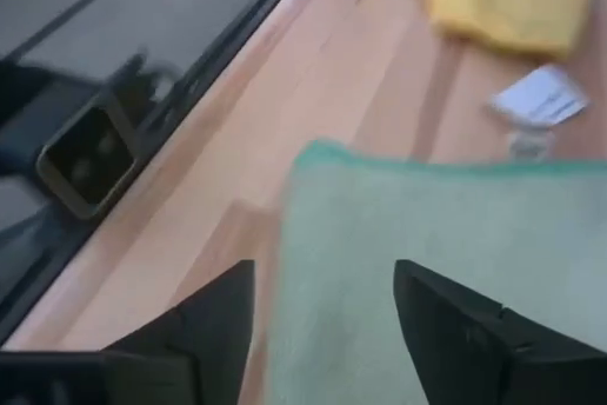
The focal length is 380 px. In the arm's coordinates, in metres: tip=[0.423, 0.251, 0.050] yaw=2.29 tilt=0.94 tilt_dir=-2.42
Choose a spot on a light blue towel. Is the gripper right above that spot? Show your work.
Light blue towel: pixel (541, 233)
Where the gripper would land: (312, 333)
Error right in the image ≈ 0.114 m
Error up in the image ≈ 0.048 m
Image right, in the arm's axes = (cos(yaw), sin(yaw)) = (cos(2.29), sin(2.29)) = (-0.659, 0.752)
Image up, in the arm's axes = (-sin(yaw), cos(yaw)) = (-0.752, -0.659)
Move = error right · image right + error up · image up = 0.114 · (-0.659, 0.752) + 0.048 · (-0.752, -0.659) = (-0.111, 0.054) m
Target = tip + move = (0.423, 0.251) + (-0.111, 0.054) = (0.312, 0.305) m
Distance to move = √((-0.111)² + 0.054²) = 0.123 m
Lined up (within 0.02 m)? 0.123 ≥ 0.02, so no
